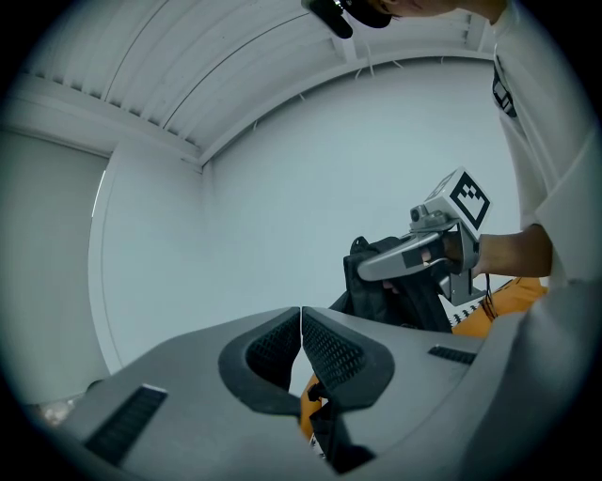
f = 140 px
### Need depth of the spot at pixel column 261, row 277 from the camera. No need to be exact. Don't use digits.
one hundred twenty-two centimetres

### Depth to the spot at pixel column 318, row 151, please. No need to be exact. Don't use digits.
one hundred fifteen centimetres

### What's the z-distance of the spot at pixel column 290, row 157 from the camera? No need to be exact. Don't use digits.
one hundred twenty-five centimetres

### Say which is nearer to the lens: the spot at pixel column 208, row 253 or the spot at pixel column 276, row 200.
the spot at pixel column 276, row 200

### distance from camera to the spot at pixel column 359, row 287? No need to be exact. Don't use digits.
sixteen centimetres

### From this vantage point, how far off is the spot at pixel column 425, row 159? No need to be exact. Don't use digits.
eighty-two centimetres

